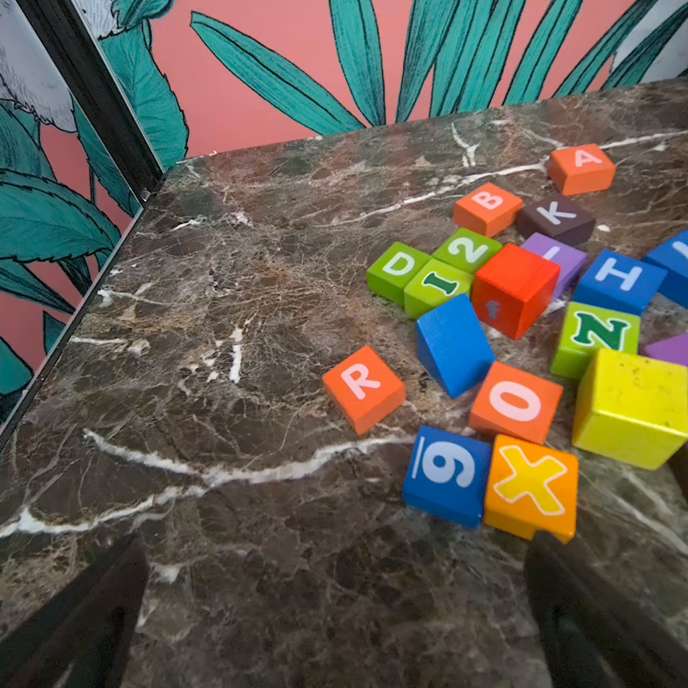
[request] How wide do my fingers need to spread to hold the orange cube located at 364,388? Reply in plain English.
[reply] To grasp the orange cube located at 364,388, the gripper must open about 3.0 centimetres.
